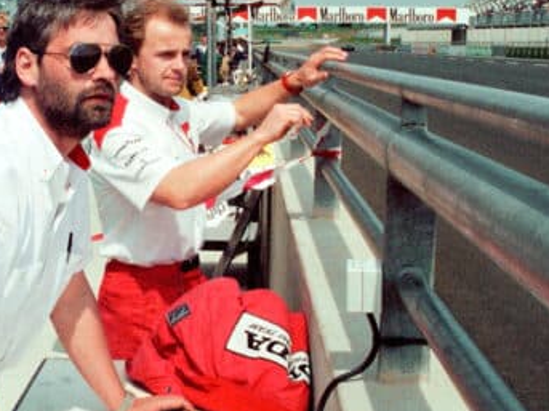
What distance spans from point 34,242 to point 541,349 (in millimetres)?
4437

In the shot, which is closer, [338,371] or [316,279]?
[338,371]

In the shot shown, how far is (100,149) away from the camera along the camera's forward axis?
3417 millimetres

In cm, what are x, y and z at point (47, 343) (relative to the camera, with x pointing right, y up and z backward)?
(-91, -55, -358)

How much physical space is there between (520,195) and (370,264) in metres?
0.97

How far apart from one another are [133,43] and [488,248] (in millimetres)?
2913

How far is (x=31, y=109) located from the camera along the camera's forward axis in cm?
244

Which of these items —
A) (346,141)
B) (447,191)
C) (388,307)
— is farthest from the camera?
(346,141)

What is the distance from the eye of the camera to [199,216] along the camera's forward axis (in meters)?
3.99

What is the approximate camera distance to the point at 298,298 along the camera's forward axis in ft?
11.4

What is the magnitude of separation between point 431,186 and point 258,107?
10.5 ft

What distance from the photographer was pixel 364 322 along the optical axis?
2445 millimetres

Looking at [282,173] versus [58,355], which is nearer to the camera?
[58,355]

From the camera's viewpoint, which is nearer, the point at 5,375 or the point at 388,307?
the point at 388,307

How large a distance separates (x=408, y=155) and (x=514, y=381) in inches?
149

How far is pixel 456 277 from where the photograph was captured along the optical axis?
24.9ft

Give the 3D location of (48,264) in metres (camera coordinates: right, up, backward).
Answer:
(-0.59, -0.16, -2.33)

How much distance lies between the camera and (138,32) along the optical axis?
154 inches

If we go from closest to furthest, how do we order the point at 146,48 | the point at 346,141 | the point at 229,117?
1. the point at 146,48
2. the point at 229,117
3. the point at 346,141

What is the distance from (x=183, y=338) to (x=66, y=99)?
79 centimetres

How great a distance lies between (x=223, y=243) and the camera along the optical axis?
5281 millimetres

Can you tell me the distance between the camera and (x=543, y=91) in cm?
2571

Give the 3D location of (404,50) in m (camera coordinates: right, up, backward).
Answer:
(10.99, 13.39, -79.97)
